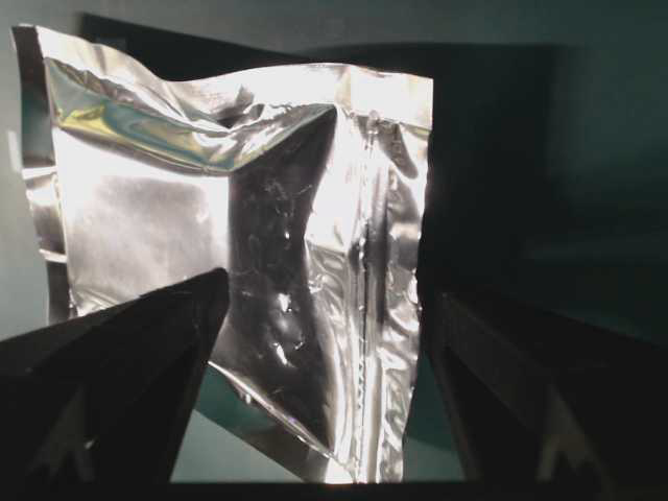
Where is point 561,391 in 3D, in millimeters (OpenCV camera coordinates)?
(31, 18, 91)

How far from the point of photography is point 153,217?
0.715 feet

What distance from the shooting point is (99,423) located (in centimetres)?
10.7

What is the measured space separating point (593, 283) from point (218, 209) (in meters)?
0.106

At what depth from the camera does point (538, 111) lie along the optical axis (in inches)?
5.20

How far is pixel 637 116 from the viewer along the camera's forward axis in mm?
121

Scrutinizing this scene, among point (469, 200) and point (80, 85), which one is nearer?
point (469, 200)

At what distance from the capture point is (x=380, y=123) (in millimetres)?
147

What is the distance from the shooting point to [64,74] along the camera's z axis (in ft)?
0.737

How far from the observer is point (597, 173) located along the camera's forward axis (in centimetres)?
12.8

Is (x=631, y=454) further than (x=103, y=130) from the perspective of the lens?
No

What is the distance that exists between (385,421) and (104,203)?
125 millimetres

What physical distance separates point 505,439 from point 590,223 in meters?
0.046

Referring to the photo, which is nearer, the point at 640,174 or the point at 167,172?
the point at 640,174

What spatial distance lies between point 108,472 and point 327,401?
82mm

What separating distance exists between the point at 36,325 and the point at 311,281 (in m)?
0.187

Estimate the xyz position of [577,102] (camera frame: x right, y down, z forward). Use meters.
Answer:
(0.046, -0.030, 0.127)

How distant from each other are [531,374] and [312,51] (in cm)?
9.9

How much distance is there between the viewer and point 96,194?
0.764 feet

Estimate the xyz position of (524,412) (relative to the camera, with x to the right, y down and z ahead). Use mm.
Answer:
(30, 23, 105)

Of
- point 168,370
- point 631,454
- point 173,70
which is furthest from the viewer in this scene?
point 173,70

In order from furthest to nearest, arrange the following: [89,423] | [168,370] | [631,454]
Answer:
[168,370] → [89,423] → [631,454]

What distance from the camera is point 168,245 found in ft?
0.715
